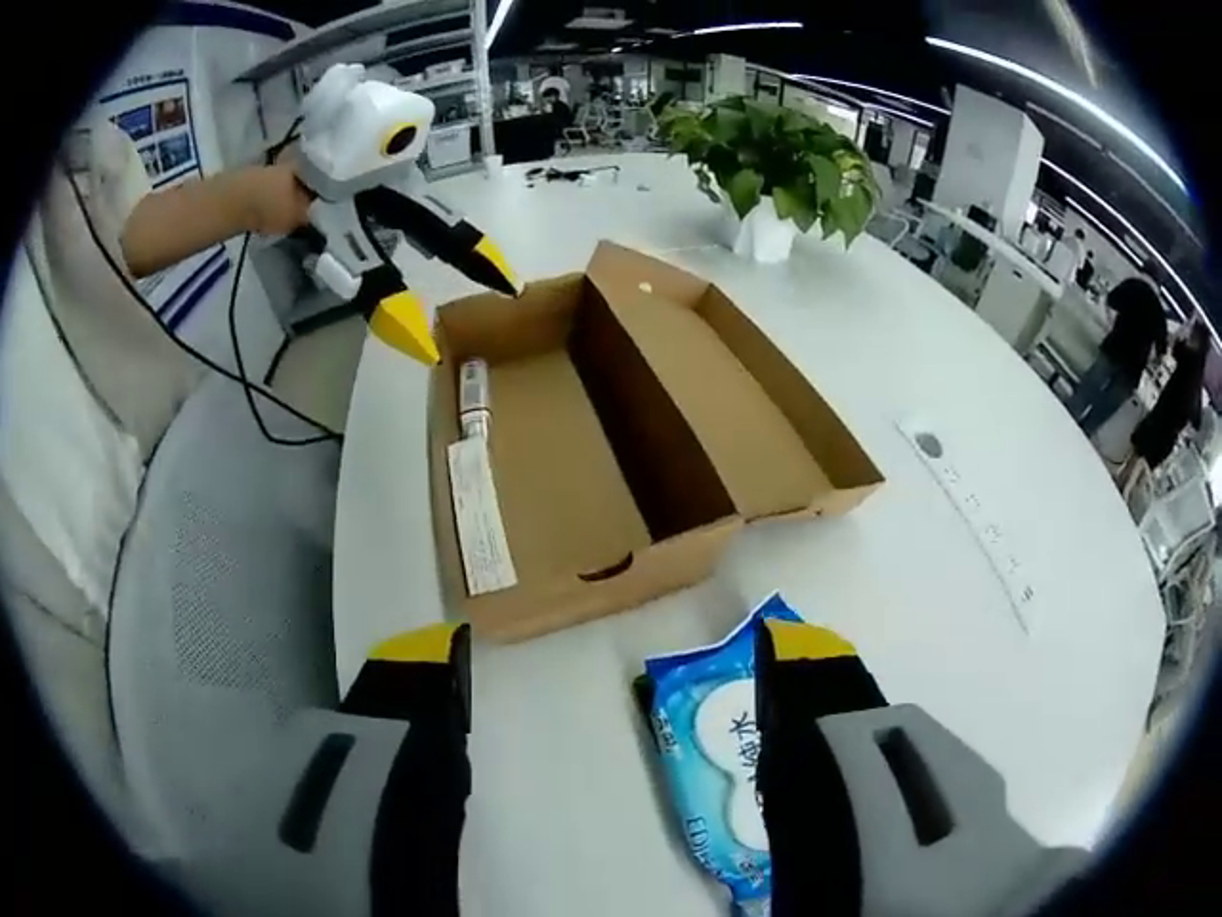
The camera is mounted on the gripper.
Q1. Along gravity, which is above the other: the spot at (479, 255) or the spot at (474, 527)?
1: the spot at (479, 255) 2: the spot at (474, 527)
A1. 1

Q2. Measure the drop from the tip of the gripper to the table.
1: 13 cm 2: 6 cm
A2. 1

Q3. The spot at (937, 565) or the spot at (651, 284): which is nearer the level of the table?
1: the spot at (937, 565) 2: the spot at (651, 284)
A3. 1

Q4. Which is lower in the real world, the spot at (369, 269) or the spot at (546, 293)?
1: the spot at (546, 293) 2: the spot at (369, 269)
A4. 1

